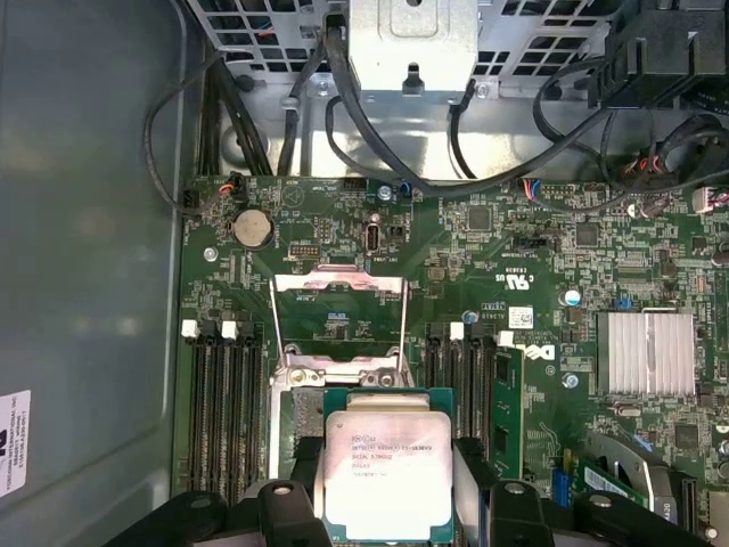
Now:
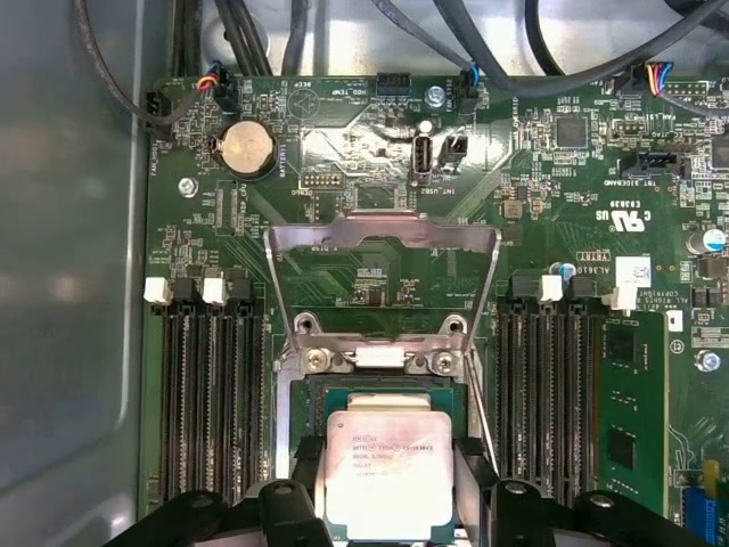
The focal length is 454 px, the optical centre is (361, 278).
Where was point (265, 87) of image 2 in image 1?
[266, 183]
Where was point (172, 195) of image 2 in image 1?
[199, 259]
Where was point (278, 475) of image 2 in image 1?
[272, 461]
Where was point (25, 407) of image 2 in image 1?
[113, 406]
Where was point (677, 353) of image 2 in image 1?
[550, 375]
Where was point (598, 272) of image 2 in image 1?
[496, 318]
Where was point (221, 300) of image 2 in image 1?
[234, 336]
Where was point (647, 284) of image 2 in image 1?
[530, 326]
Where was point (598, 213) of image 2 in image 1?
[497, 276]
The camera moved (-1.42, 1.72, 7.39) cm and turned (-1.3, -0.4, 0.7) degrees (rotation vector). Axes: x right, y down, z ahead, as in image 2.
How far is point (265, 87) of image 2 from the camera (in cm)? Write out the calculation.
Match in image 1: (266, 183)
Lens distortion: small
Without the rotation = (266, 183) rotated by (1.3, 0.4, -0.7) degrees = (268, 173)
Shift in y = 173 - 87 = 86 px
Pixels from centre = 173 - 278 = -105 px
Depth = (focal length × move down - pixels from centre × move ahead) / shift = (454 × 1.72 - (-105) × 7.39) / 86 = (780.88 - (-775.95)) / 86 = 1556.83 / 86 = 18.1 cm
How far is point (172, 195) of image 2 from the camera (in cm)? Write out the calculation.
Match in image 1: (199, 259)
Lens distortion: small
Without the rotation = (199, 259) rotated by (1.3, 0.4, -0.7) degrees = (202, 251)
Shift in y = 251 - 195 = 56 px
Pixels from centre = 251 - 278 = -27 px
Depth = (focal length × move down - pixels from centre × move ahead) / shift = (454 × 1.72 - (-27) × 7.39) / 56 = (780.88 - (-199.53)) / 56 = 980.41 / 56 = 17.5 cm
